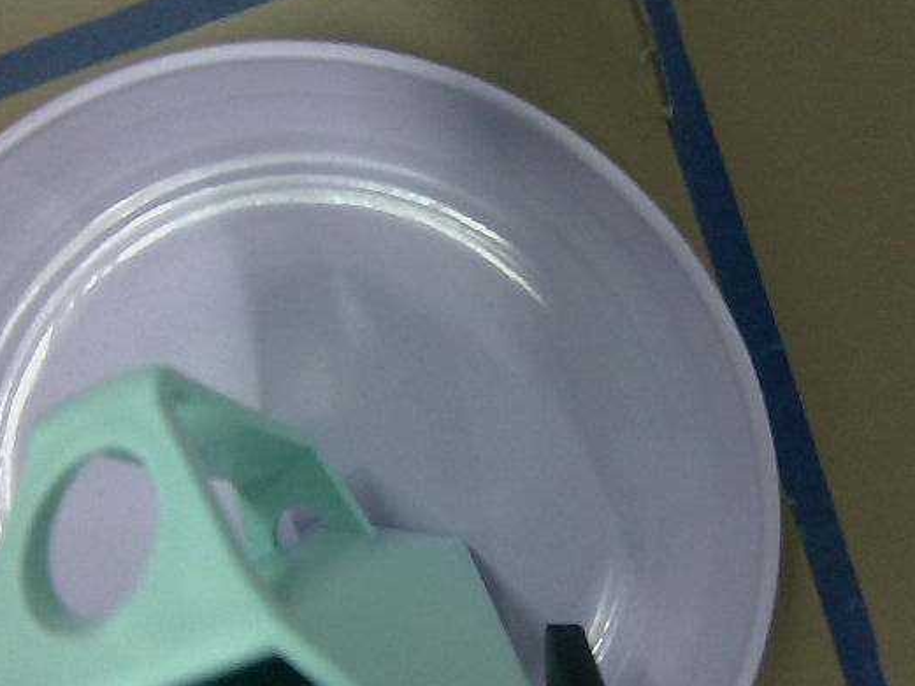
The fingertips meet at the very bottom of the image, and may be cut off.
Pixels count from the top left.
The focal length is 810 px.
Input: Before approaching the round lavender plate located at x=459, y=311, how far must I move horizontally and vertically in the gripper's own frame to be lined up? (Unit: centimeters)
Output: Move the gripper 1.0 cm left and 7.1 cm up.
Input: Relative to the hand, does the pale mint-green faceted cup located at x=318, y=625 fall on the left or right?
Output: Confirmed: left.
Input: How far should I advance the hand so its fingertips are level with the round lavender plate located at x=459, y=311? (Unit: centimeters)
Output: 3.4 cm forward.
